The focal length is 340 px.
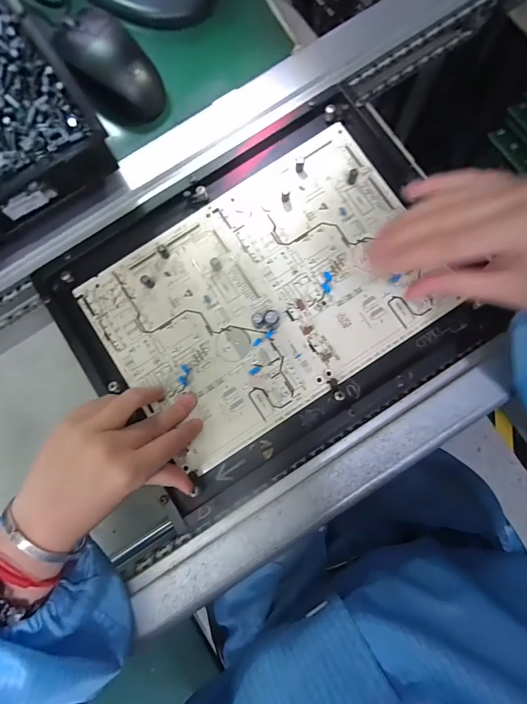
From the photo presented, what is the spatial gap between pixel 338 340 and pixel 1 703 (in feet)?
1.013

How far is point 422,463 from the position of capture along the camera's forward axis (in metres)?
0.462

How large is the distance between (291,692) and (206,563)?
0.312 ft

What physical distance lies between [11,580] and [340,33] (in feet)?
1.707

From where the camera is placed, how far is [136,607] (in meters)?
0.255

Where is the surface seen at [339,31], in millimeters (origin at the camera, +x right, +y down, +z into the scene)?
(73, -308, 347)

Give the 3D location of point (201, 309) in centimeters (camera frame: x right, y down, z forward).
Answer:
(-5.5, -3.7, 30.4)

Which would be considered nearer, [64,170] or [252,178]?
[64,170]

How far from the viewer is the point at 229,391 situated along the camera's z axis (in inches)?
11.45

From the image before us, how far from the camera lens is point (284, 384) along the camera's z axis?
289mm

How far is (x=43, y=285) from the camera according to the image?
0.994 ft

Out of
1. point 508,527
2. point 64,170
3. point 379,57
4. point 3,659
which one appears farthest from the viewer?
point 508,527

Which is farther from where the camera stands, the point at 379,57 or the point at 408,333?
the point at 379,57

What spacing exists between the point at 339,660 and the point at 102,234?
0.374 metres

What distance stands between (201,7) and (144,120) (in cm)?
12.5

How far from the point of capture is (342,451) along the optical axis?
10.63 inches

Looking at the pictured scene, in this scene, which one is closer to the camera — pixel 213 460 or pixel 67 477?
pixel 67 477

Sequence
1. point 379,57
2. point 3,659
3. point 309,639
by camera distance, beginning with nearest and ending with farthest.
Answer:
point 3,659
point 309,639
point 379,57

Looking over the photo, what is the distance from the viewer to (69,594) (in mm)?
226

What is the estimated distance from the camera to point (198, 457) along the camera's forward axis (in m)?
0.283

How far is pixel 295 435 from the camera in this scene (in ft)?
0.921

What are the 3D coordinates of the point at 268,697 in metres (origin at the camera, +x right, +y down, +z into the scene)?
(0.003, 0.214, 0.200)

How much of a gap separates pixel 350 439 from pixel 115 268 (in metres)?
0.253
